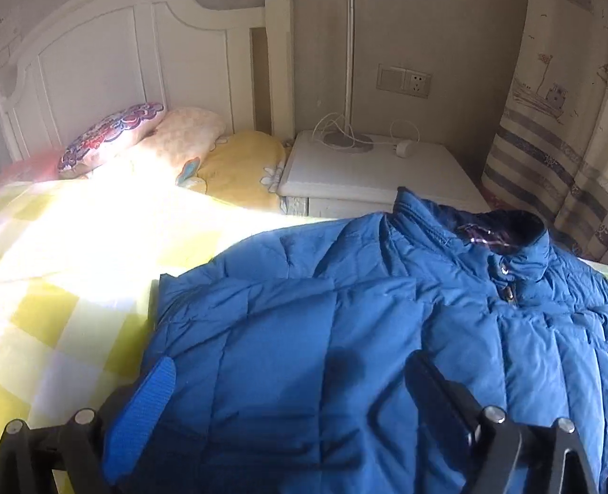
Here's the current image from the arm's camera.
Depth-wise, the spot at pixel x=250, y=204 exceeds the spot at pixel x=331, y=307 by 17 inches.
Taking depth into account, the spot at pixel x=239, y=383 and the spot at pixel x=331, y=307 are 3 inches apart.
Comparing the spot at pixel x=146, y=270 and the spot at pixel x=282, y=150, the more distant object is the spot at pixel x=282, y=150.
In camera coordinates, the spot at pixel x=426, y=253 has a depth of 9 inches.
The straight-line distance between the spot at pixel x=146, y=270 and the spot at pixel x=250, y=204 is 16 inches.
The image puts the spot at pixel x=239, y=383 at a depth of 6 inches.
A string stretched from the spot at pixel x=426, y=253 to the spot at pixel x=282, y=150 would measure 26 inches.
